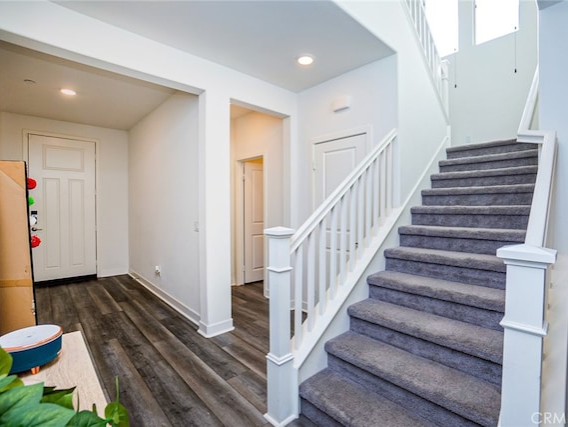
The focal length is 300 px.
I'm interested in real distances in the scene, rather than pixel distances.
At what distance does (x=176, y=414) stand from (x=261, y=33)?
2.80 m

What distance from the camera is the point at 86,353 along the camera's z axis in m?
1.11

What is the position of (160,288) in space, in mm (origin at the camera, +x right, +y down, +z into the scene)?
(-1695, 1031, 4190)

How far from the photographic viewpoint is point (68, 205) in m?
5.04

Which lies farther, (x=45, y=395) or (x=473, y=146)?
(x=473, y=146)

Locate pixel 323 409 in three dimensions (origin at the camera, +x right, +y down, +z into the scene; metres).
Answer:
(0.23, 1.10, 1.68)

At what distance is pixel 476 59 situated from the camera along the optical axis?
436cm

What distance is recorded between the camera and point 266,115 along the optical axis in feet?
13.5

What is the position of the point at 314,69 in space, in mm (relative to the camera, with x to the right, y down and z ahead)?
(324, -1480, 3076)

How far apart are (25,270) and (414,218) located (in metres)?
3.17

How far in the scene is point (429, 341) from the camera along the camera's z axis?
1758 millimetres

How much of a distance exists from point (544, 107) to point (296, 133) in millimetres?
2462

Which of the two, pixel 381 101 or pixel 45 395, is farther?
pixel 381 101

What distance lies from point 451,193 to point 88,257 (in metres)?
5.58

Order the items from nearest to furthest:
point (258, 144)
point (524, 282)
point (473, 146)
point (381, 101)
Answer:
point (524, 282), point (381, 101), point (473, 146), point (258, 144)

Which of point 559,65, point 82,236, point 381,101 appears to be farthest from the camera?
point 82,236

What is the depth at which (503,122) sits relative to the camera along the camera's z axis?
13.5 ft

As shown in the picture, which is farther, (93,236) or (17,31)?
(93,236)

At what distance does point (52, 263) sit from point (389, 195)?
206 inches

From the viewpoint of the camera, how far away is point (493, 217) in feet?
7.92

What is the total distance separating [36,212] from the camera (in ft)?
15.4

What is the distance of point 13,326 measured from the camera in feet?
6.66

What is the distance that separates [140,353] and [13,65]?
119 inches
